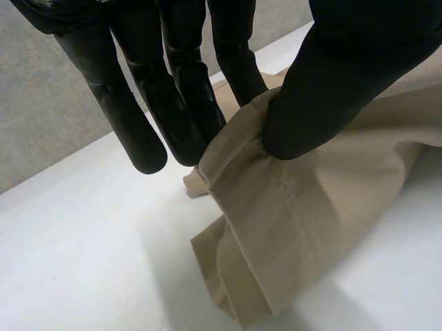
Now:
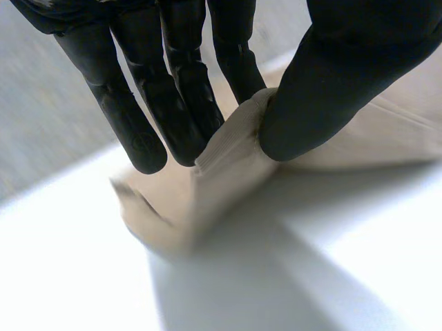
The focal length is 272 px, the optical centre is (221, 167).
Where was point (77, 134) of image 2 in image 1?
[71, 128]
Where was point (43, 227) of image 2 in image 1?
[53, 215]
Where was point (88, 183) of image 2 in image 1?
[88, 174]
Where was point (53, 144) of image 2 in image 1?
[48, 137]
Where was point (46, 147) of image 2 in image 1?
[41, 141]
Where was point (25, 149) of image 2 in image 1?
[21, 143]
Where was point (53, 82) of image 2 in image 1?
[45, 78]
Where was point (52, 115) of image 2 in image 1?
[45, 110]
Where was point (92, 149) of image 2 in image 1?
[86, 142]
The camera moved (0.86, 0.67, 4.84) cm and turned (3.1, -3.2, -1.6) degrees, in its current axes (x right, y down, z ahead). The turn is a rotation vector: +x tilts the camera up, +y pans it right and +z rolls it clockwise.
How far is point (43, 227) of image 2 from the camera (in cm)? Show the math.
In image 1: (53, 215)
Lens distortion: small
With the camera's turn undone = (53, 215) rotated by (-3.1, 3.2, 1.6) degrees = (70, 224)
Parallax in x = 70 − 43 = 27 px
Pixels from centre = 70 − 221 = -151 px
Depth = (focal length × move right − pixels from centre × move ahead) ÷ parallax = (272 × 0.86 − (-151) × 4.84) ÷ 27 = (233.92 − (-730.84)) ÷ 27 = 964.76 ÷ 27 = 35.7 cm
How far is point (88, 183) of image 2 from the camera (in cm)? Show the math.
In image 1: (88, 174)
Lens distortion: small
With the camera's turn undone = (88, 174) rotated by (-3.1, 3.2, 1.6) degrees = (106, 185)
Parallax in x = 106 − 88 = 18 px
Pixels from centre = 106 − 221 = -115 px
Depth = (focal length × move right − pixels from centre × move ahead) ÷ parallax = (272 × 0.86 − (-115) × 4.84) ÷ 18 = (233.92 − (-556.6)) ÷ 18 = 790.52 ÷ 18 = 43.9 cm
